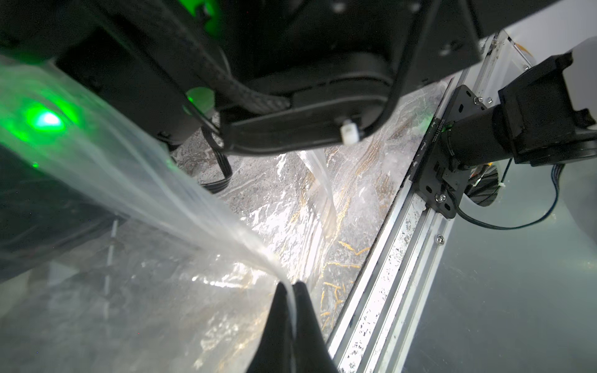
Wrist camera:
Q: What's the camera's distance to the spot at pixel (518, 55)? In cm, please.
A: Estimated at 40.5 cm.
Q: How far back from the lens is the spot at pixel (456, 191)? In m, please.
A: 0.276 m.
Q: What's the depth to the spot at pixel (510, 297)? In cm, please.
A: I'd estimate 28.9 cm.
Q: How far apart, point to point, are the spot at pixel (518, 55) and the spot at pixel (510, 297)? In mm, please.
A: Best guess: 420 mm.
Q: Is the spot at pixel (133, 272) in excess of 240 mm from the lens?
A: No.
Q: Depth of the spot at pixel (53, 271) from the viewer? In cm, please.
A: Somewhere near 15.5 cm.
